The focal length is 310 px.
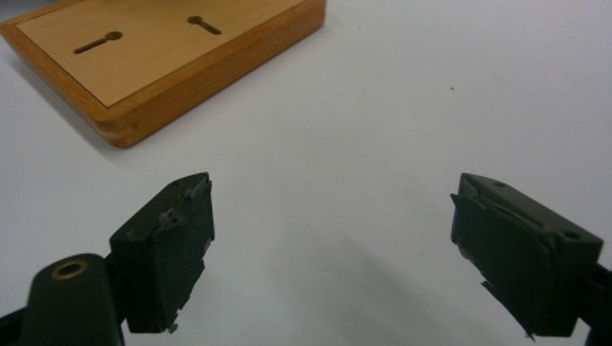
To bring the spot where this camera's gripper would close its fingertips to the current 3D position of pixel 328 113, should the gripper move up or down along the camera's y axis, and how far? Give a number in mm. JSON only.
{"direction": "up", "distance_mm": 41}

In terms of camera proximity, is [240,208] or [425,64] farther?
[425,64]

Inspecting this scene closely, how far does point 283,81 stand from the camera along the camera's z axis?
196 millimetres

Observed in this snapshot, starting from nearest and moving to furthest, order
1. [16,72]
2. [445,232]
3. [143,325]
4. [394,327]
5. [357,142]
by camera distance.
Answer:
[143,325], [394,327], [445,232], [357,142], [16,72]

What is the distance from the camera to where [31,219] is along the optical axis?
0.14m

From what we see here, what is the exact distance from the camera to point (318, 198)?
0.488ft

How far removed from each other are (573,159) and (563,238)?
0.479ft

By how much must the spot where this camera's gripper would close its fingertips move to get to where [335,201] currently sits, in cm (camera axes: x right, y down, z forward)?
(0.5, 0.7, 3.6)

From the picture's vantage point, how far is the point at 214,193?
148 millimetres

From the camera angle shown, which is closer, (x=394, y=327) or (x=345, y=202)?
(x=394, y=327)

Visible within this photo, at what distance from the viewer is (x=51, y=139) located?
0.16m

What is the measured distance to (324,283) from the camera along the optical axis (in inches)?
4.96

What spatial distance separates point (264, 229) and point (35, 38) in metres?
0.17

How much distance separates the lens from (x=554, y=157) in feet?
0.55

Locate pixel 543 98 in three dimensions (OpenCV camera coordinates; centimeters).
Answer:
(15.0, -4.7, 19.6)

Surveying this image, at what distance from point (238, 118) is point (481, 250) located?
13.6 centimetres

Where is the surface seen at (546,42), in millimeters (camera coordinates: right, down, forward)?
(181, -98, 234)

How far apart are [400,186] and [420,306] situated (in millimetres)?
56

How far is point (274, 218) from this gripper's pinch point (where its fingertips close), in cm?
4.0

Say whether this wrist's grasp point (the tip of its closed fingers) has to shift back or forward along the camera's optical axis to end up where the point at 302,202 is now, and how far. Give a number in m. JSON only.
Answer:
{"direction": "forward", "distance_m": 0.035}

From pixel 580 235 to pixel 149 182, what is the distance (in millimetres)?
158

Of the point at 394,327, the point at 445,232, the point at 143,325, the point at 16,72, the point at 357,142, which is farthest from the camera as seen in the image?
the point at 16,72

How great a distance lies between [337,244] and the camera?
0.14 m

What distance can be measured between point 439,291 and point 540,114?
0.447ft

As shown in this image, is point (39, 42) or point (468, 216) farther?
point (39, 42)

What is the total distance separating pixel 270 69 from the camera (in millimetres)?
202

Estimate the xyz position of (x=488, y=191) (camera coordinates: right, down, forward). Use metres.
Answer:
(0.046, 0.005, 0.079)
